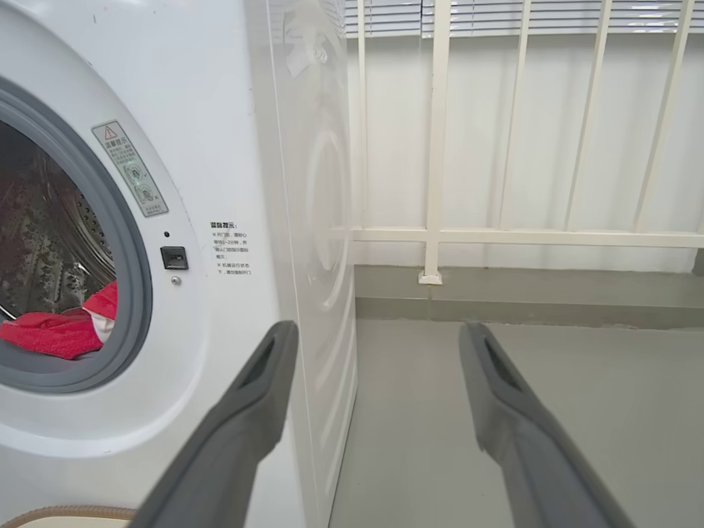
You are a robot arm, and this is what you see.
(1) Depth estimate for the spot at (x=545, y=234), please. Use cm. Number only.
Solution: 110.4
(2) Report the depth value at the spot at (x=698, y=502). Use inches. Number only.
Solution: 22.5
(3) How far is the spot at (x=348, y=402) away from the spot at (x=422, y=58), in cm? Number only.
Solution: 86.9
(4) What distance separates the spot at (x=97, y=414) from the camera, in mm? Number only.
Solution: 454
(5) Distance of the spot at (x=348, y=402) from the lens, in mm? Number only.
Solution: 715
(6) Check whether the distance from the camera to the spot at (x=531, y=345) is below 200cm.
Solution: Yes
